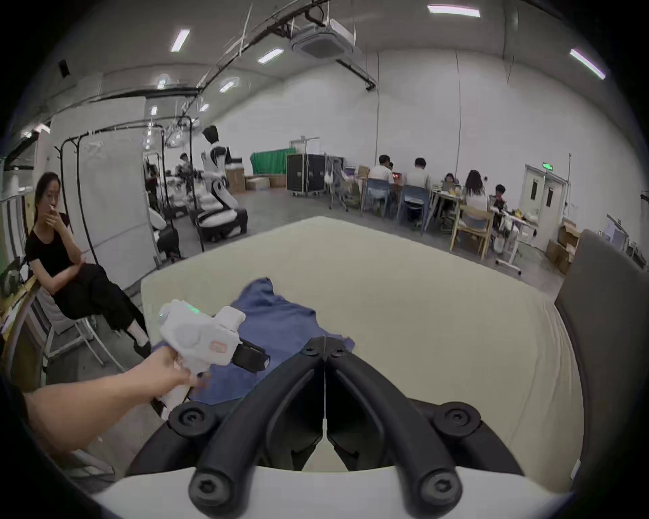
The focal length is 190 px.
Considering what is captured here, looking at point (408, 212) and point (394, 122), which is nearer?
point (408, 212)

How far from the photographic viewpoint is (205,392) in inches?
13.13

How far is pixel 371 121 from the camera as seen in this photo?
507.4cm

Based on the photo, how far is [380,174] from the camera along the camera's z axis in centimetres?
314.8

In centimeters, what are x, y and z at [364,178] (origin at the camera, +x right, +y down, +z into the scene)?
(84.3, -171.5, 377.3)

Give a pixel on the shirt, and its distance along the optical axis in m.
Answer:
[277, 323], 0.568 m

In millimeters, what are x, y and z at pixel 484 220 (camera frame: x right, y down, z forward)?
(2211, -541, 2024)

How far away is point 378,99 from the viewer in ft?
15.085

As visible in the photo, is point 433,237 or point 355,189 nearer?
point 433,237

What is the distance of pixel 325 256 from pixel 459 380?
812 millimetres

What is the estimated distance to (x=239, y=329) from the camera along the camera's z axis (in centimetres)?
53.0

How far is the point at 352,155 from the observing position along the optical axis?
235.83 inches

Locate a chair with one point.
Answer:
(59, 319)

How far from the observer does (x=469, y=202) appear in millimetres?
2055

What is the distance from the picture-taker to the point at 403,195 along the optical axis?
110.78 inches

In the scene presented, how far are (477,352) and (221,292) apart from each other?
3.109 ft

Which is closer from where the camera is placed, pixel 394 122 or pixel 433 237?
pixel 433 237

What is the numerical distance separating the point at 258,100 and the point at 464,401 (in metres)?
10.886

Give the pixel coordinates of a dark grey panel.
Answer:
[603,315]

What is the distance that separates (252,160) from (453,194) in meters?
8.545
